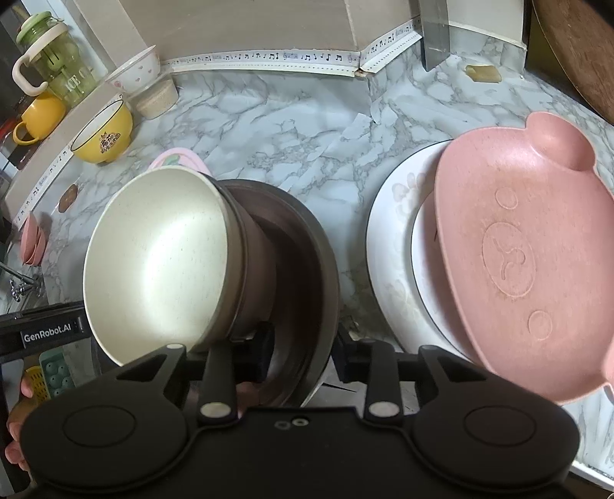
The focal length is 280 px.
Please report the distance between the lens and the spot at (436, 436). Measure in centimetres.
Roughly 5 centimetres.
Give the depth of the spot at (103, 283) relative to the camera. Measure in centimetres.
Approximately 14 centimetres.
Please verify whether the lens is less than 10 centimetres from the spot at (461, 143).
No
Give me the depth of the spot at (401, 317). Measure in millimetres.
Depth: 150 millimetres.
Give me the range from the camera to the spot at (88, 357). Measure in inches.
About 9 inches.
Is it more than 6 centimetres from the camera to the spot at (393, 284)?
Yes
